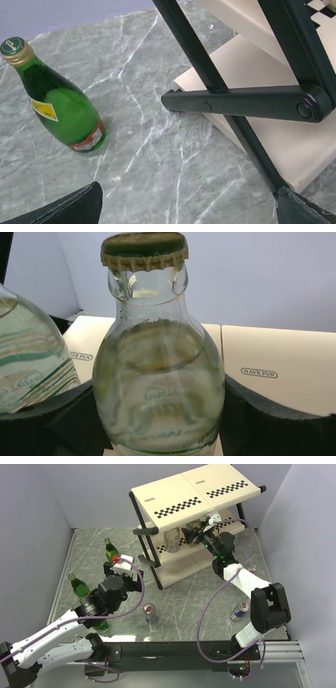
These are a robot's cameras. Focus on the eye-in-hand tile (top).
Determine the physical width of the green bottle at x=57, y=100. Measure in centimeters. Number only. 5.4
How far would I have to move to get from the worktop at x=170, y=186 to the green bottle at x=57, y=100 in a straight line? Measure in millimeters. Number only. 181
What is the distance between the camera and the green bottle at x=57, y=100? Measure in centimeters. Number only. 36.6
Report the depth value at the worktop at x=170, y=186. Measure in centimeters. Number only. 42.7
